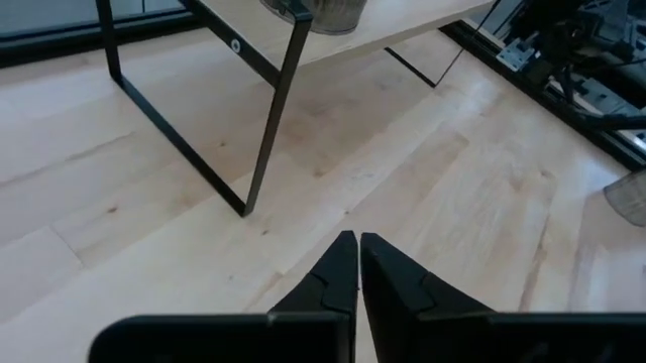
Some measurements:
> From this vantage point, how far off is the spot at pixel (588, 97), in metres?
0.715 m.
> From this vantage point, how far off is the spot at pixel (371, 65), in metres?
0.506 m.
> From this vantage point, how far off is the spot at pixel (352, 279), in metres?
0.072 m.
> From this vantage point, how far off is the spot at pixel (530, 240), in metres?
0.395 m.
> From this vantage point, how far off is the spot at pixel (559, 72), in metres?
0.635 m.
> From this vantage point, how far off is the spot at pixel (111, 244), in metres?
0.231 m.
